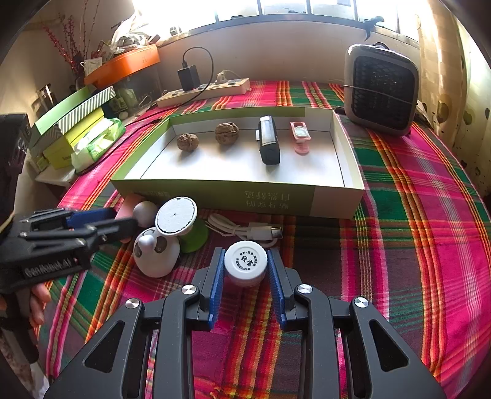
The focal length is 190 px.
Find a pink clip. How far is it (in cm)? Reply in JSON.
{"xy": [299, 135], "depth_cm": 18.9}
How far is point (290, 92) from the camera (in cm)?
36.3
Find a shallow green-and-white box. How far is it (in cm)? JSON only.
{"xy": [338, 196], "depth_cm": 12.2}
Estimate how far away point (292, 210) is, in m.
0.144
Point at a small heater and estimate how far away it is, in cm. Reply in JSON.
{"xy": [380, 88], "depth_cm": 17.0}
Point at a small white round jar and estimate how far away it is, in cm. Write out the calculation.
Location: (245, 263)
Endpoints: (245, 240), (245, 287)
Size in the image = 287 − 240 = 47 px
Real size ≈ 3.0 cm
Distance from the camera = focal length × real size ÷ size in the image = 190 × 3.0 ÷ 47 = 12.1 cm
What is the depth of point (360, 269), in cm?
11.3
